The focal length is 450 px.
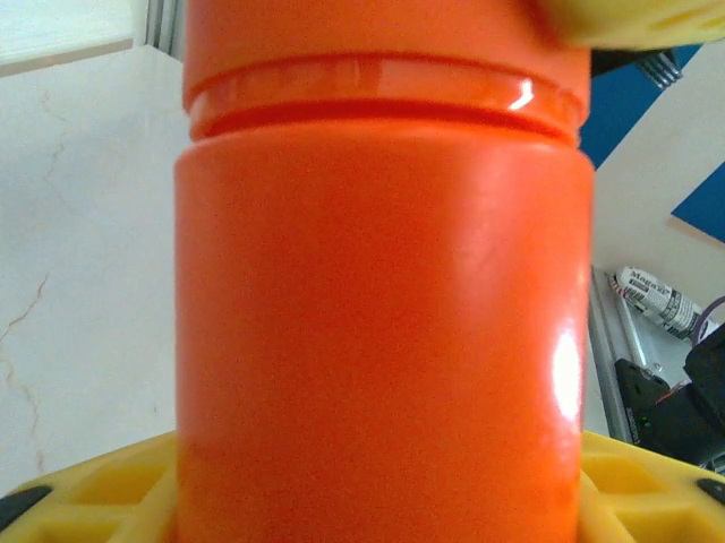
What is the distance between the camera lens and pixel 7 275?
30.0 cm

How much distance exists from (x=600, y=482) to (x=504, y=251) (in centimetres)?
4.5

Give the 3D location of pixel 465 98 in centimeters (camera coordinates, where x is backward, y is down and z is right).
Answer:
(-5.0, -1.9, 1.2)

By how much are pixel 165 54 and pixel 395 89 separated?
705 millimetres

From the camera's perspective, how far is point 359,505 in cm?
5.0

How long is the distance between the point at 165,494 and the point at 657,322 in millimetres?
718

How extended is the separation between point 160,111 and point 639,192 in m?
0.638

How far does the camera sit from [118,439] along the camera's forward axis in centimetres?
25.6

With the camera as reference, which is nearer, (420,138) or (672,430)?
(420,138)

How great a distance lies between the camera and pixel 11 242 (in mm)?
318

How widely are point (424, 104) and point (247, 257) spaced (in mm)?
26

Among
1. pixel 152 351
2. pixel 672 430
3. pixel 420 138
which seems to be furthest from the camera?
pixel 672 430

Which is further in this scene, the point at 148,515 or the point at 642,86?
the point at 642,86

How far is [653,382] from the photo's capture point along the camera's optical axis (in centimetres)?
51.2

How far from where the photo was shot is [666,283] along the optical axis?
676mm

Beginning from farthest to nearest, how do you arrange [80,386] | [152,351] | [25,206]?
[25,206]
[152,351]
[80,386]

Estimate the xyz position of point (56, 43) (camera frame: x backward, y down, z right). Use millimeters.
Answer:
(-511, -263, -356)

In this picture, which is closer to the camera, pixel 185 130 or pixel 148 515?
pixel 148 515

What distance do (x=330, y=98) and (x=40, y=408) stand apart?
0.943ft

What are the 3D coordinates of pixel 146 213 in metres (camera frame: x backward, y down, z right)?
(-0.394, -0.051, -0.192)

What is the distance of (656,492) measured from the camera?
0.063 metres

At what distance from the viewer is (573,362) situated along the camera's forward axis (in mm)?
57

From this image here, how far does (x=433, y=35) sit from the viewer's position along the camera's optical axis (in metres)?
0.048
